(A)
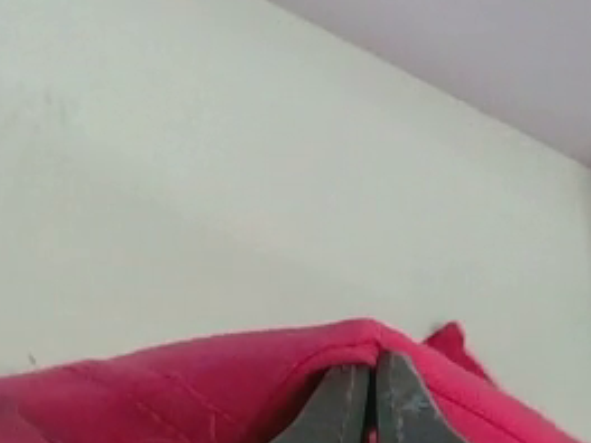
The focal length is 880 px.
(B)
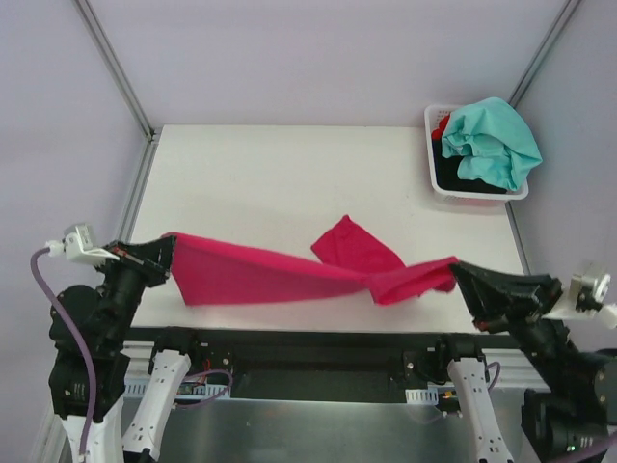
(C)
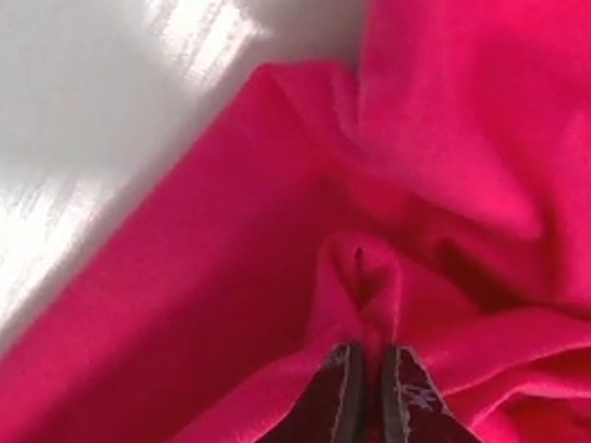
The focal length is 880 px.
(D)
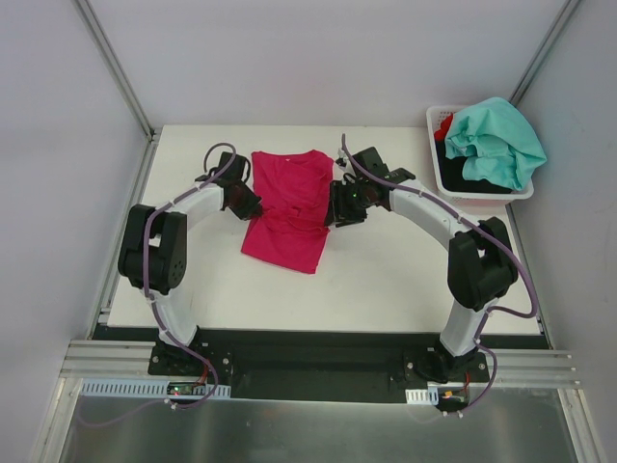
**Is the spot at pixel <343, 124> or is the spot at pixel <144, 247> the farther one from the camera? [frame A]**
spot at pixel <343, 124>

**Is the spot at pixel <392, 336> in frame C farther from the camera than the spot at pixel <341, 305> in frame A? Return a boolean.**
false

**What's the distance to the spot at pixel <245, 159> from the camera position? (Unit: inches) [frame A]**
27.7

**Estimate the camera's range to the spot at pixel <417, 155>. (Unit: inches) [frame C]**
6.2

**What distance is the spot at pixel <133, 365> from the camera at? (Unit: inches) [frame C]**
6.7

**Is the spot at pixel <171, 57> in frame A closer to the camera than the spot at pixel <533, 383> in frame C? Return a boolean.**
false

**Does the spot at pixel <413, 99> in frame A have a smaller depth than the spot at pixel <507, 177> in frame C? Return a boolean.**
false

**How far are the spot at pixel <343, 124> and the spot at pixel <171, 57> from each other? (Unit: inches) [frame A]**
6.5

